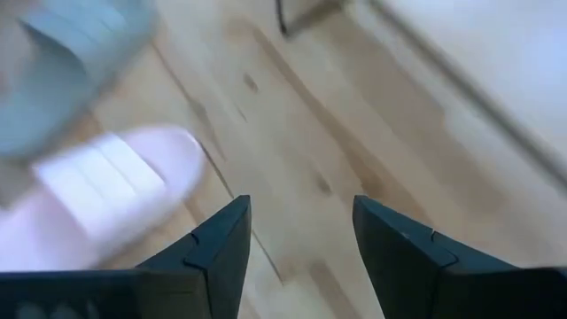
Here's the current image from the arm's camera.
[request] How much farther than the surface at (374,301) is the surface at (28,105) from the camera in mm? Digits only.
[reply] 92
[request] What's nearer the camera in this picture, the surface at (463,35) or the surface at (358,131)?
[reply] surface at (463,35)
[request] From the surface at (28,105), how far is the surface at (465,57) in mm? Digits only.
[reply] 445
